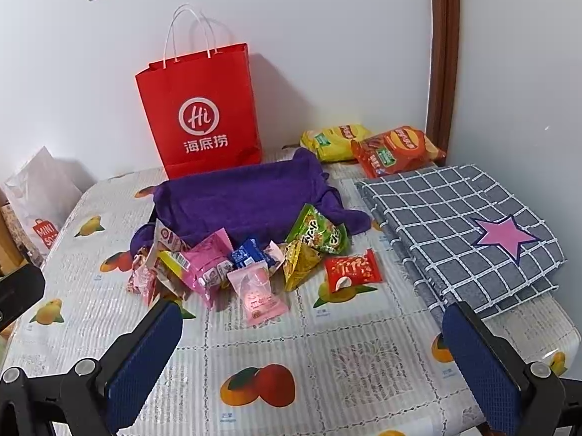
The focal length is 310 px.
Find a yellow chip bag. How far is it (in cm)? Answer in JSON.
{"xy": [330, 143], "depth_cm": 66.8}
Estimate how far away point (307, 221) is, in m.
0.451
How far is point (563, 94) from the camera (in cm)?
36.6
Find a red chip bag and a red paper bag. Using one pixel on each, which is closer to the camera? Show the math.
Red chip bag: at (355, 269), depth ≈ 40.2 cm
Red paper bag: at (197, 98), depth ≈ 54.5 cm
Comparison: 40.2 < 54.5
Closer: red chip bag
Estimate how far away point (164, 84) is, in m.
0.509
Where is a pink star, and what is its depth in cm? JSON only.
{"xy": [504, 233], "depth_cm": 42.0}
